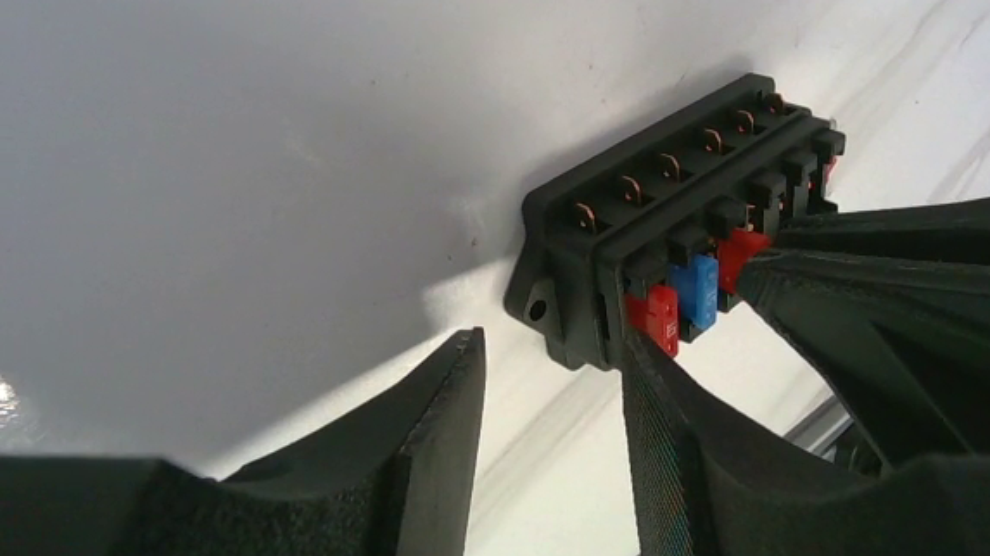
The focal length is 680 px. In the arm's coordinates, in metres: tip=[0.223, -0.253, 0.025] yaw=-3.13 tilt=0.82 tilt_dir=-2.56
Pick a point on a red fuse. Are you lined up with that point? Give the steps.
Red fuse: pixel (653, 316)
Where the gripper would land if lowered vertically: (522, 333)
Offset right in the image ≈ 0.013 m
Offset up in the image ≈ 0.011 m
Image right, in the arm's axes = (cos(yaw), sin(yaw)) = (cos(-3.13), sin(-3.13)) = (-1.000, -0.012)
Image up, in the arm's axes = (-sin(yaw), cos(yaw)) = (0.012, -1.000)
Move = offset right * image right + offset up * image up = 0.013 * (-1.000, -0.012) + 0.011 * (0.012, -1.000) = (-0.013, -0.011) m
New position = tip + move = (0.223, -0.253) + (-0.013, -0.011) = (0.210, -0.264) m
Length of the move = sqrt((-0.013)^2 + (-0.011)^2) = 0.017 m
Lined up (within 0.02 m)? 0.017 < 0.02, so yes
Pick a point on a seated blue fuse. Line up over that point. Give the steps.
Seated blue fuse: pixel (693, 282)
Where the gripper would land if lowered vertically: (522, 333)
Offset right in the image ≈ 0.027 m
Offset up in the image ≈ 0.014 m
Image right, in the arm's axes = (cos(yaw), sin(yaw)) = (cos(-3.13), sin(-3.13)) = (-1.000, -0.012)
Image up, in the arm's axes = (-sin(yaw), cos(yaw)) = (0.012, -1.000)
Move = offset right * image right + offset up * image up = 0.027 * (-1.000, -0.012) + 0.014 * (0.012, -1.000) = (-0.027, -0.014) m
New position = tip + move = (0.223, -0.253) + (-0.027, -0.014) = (0.196, -0.267) m
Length of the move = sqrt((-0.027)^2 + (-0.014)^2) = 0.030 m
Lined up to begin with (within 0.02 m)? 0.030 >= 0.02, so no
